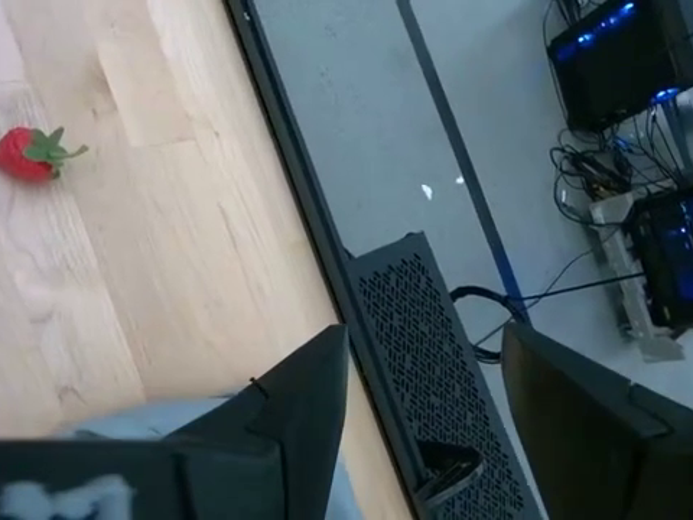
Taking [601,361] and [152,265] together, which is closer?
[152,265]

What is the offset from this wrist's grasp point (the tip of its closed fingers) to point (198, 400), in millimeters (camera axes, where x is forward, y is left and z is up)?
(221, 119, -78)

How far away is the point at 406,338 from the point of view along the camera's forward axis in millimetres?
780

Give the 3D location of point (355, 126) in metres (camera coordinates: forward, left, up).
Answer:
(1.572, -0.034, 0.448)

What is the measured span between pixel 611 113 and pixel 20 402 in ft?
7.792

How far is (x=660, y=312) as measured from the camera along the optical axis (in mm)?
1908

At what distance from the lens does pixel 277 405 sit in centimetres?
6.7

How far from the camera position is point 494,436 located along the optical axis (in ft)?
2.693

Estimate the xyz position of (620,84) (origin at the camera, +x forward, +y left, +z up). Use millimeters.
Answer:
(1999, -1221, 783)

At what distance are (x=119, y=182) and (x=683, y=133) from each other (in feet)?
8.407

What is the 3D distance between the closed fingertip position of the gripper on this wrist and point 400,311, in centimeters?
68.6

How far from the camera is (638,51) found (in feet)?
6.292

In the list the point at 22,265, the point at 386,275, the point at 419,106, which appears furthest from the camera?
the point at 419,106

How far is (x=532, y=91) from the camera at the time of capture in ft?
6.909

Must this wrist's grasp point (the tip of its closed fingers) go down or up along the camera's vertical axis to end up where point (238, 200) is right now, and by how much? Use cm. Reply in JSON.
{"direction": "up", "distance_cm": 6.9}

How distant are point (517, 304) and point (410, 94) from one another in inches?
35.11

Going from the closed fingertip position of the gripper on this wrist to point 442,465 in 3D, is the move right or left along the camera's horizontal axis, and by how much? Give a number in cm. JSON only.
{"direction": "right", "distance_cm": 7.3}

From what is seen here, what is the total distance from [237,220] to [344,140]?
1204 millimetres

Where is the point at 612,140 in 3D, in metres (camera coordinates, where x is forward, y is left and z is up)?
(2.220, -1.318, 0.589)

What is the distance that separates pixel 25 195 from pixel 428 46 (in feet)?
5.870

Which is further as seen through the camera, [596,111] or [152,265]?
[596,111]

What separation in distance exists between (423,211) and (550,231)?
26.82 inches

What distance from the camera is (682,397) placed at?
2.188 meters

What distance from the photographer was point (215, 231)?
0.379 m

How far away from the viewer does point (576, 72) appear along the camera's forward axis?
7.058 ft

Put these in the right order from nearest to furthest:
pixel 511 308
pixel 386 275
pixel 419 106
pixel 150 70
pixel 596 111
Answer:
1. pixel 150 70
2. pixel 386 275
3. pixel 511 308
4. pixel 419 106
5. pixel 596 111

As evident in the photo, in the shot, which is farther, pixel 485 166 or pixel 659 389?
pixel 659 389
